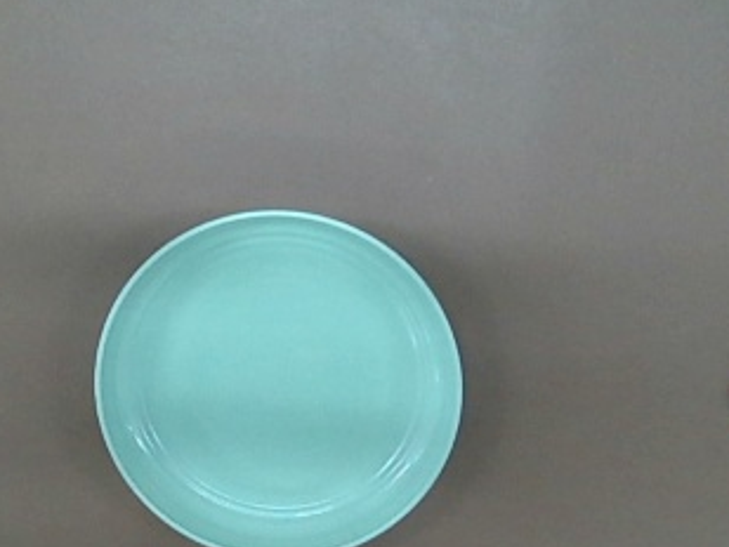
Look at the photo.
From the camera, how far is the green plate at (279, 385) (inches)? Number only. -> 20.0
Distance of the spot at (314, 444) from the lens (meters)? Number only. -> 0.513
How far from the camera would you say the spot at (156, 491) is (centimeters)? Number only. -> 50.2
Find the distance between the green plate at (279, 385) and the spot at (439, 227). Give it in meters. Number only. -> 0.124
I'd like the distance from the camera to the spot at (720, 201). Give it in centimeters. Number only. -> 50.4
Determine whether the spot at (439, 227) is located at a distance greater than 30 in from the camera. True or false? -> False
